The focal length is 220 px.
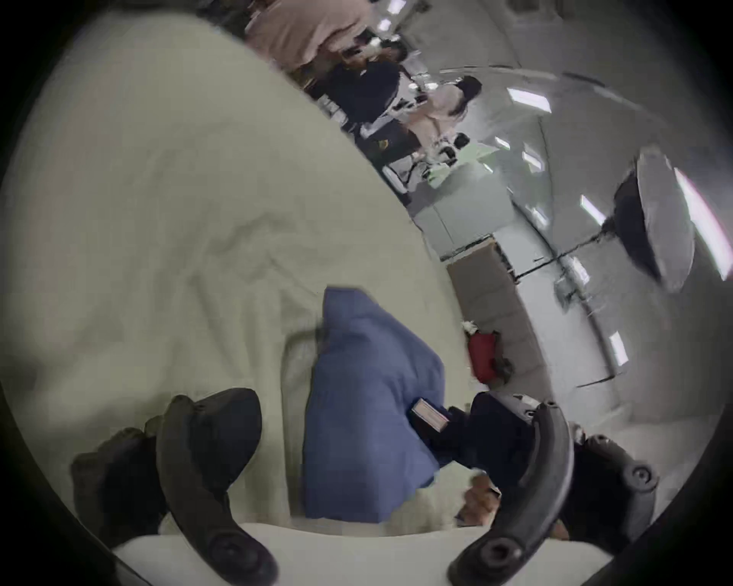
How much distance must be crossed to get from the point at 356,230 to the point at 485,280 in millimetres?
1068

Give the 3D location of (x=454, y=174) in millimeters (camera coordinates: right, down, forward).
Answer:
(1482, -2032, 3156)

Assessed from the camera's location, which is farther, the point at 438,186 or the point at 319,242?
the point at 438,186

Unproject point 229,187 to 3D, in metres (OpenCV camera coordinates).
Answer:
(-0.132, -0.103, 0.166)

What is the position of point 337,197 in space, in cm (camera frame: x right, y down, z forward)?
(-5.4, -17.7, 37.2)

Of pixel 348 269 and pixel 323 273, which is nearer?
pixel 323 273

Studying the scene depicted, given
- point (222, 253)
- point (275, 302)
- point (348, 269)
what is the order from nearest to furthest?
1. point (222, 253)
2. point (275, 302)
3. point (348, 269)

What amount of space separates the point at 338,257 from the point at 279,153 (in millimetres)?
187

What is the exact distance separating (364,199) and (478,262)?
1030 mm

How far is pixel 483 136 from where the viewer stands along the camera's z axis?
4.20 meters

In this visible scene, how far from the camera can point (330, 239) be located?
284 millimetres

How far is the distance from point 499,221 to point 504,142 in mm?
5136

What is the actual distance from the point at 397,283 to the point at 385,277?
0.177 ft

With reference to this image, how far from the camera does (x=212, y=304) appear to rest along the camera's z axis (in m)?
0.12

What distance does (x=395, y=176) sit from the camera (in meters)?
2.77

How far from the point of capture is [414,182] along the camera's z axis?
2.85 meters

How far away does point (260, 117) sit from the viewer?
260 millimetres

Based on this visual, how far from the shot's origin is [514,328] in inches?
37.09

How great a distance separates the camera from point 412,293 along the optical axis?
0.51 metres

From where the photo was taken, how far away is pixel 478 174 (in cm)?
277.1

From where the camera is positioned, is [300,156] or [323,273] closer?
[323,273]

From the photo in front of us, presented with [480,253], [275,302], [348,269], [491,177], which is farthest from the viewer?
[491,177]

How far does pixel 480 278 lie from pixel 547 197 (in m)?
8.10
